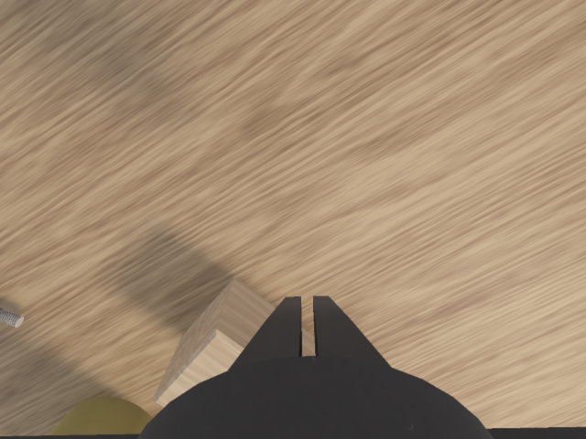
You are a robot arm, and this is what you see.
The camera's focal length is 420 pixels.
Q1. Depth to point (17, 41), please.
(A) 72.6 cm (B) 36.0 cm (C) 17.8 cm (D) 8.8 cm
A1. C

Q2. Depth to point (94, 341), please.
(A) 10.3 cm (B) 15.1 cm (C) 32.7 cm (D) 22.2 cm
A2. D

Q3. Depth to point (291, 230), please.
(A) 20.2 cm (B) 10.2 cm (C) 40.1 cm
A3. A

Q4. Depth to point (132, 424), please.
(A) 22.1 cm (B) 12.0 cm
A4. A

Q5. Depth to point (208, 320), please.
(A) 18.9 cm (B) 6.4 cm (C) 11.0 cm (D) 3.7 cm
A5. A

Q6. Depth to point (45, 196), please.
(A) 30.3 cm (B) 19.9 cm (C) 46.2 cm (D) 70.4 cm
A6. B

